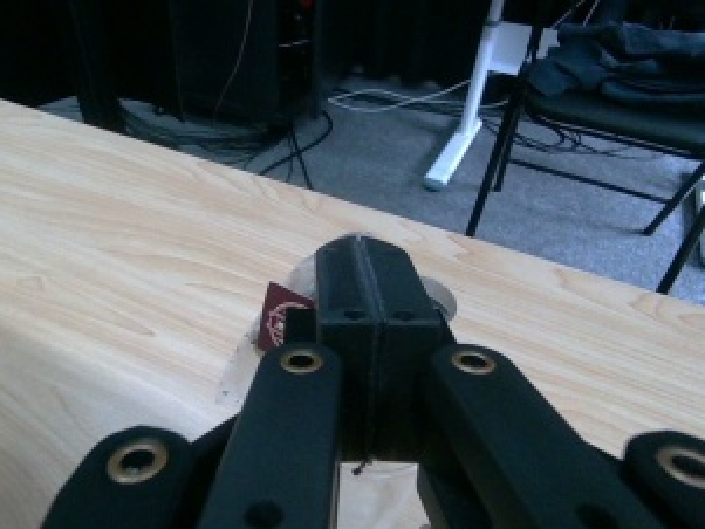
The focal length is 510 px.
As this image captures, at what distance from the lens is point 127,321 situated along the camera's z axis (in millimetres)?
311

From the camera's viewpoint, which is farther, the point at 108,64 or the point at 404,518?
the point at 108,64

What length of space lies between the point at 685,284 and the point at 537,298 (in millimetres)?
1222

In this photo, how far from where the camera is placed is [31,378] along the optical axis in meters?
0.274

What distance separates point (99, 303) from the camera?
321 mm

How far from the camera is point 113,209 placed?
39.5 centimetres

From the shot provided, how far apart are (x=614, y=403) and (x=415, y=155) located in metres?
1.489

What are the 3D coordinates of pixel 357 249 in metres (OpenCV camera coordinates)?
(0.001, -0.004, 0.121)

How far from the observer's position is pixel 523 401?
66 mm

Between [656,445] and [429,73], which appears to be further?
[429,73]

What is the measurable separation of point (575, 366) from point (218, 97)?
1.464m

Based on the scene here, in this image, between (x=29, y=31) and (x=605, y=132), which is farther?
(x=29, y=31)

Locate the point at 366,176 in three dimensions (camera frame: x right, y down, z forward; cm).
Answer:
(4.0, -27.5, 160.2)

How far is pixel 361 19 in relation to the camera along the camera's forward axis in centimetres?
200.0

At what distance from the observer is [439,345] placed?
8.4cm

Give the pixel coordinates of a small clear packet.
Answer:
[279, 331]

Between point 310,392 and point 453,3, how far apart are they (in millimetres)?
2061

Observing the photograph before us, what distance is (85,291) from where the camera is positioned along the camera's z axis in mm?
327
